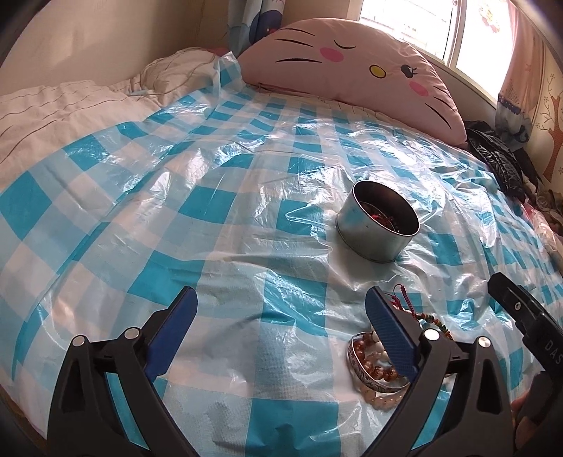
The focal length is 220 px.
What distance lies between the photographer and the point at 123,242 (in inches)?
6.48

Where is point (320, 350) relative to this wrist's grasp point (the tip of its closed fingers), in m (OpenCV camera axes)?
(0.029, 0.050, 0.002)

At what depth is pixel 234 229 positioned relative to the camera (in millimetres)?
222

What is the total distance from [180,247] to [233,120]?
393 millimetres

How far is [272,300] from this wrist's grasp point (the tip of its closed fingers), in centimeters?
3.6

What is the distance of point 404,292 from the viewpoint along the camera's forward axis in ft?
0.63

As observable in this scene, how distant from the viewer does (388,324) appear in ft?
0.27

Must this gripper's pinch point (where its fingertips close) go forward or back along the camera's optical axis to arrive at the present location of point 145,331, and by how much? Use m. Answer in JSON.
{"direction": "back", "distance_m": 0.064}

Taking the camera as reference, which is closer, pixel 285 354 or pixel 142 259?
pixel 285 354

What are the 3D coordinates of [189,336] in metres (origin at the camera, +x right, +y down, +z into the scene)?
(-0.064, 0.076, 0.131)

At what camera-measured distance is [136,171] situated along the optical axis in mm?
230

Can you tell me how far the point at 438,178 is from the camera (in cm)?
48.0

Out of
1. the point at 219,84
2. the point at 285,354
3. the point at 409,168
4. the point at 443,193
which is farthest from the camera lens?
the point at 219,84

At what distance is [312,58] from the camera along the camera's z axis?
2.112 feet

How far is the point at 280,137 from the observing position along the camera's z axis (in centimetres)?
43.0

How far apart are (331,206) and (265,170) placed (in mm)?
106

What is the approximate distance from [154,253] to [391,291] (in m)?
0.24

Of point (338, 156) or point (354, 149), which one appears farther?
point (354, 149)

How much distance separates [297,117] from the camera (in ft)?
1.91

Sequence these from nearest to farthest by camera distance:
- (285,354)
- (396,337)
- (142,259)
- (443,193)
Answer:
(396,337)
(285,354)
(142,259)
(443,193)

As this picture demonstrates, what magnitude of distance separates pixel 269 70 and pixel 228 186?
0.70 m

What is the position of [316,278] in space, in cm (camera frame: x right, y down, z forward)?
(3.3, 4.5, 19.1)

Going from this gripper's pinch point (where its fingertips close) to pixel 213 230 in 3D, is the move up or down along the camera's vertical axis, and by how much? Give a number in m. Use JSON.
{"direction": "up", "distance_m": 0.033}

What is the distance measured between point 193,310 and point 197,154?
0.852 feet

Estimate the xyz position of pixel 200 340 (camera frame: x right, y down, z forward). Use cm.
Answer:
(-5.5, 7.8, 12.9)

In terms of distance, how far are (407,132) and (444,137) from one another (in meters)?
0.23

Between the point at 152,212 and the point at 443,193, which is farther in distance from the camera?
the point at 443,193
